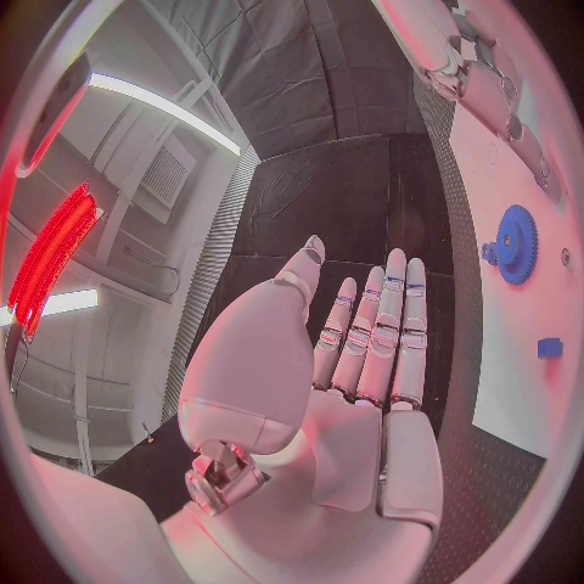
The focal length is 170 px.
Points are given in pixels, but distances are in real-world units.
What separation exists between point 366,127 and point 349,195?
51.5 centimetres

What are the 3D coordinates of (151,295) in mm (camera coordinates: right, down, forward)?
(-1525, 14, 1368)

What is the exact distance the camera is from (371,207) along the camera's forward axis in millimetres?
716

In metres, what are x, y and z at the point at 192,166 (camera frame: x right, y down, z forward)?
(-1.367, -1.374, 1.718)

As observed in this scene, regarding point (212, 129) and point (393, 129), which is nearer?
point (393, 129)

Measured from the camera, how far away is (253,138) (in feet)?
3.664

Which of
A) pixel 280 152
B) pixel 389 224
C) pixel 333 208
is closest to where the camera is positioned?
pixel 389 224

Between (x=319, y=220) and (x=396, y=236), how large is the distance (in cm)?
39.6

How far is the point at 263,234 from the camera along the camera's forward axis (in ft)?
3.381

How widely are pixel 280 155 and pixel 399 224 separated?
3.508 ft

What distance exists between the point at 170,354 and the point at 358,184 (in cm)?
199.3

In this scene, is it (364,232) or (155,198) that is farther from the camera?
(155,198)

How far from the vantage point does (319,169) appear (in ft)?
3.085

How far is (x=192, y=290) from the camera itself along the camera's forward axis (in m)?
1.453

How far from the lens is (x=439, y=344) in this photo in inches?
18.16

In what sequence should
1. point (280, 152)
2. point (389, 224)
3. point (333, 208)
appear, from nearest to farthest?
point (389, 224) → point (333, 208) → point (280, 152)

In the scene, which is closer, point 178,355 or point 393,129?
point 393,129

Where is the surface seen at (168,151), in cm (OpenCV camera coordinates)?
(-150.3, -135.9, 134.3)

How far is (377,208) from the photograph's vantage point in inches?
27.50

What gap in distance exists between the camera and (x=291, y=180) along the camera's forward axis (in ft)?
3.386

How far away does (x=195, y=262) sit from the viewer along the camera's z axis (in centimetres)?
163.3

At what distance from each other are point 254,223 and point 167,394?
63.32 inches

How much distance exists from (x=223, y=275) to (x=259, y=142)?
934 millimetres
